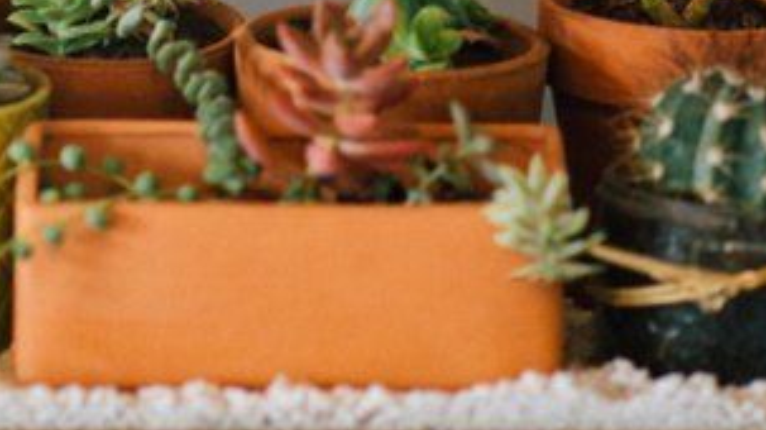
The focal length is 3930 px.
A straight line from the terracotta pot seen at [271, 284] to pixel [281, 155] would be 5 cm long.
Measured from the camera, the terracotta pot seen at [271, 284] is 119 cm away.
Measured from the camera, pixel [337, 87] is 121 cm away.
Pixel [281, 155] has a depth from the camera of 123 cm.
